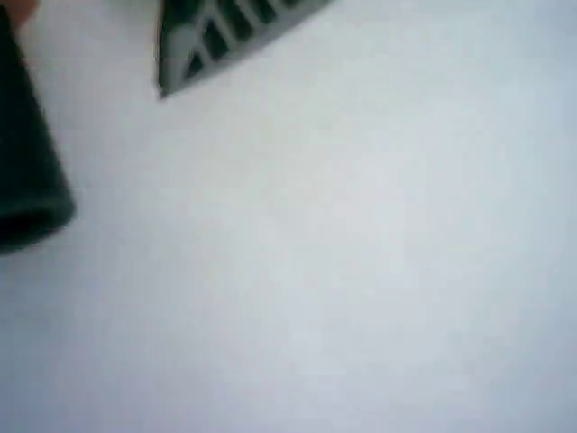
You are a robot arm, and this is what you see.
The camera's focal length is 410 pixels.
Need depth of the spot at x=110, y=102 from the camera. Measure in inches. 5.7 in
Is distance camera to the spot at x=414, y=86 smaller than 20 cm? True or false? true
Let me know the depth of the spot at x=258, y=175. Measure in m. 0.155 m
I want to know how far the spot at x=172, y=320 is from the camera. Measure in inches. 6.7 in
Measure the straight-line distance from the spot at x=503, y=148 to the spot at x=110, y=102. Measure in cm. 14.5 cm
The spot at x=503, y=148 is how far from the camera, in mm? 153 mm
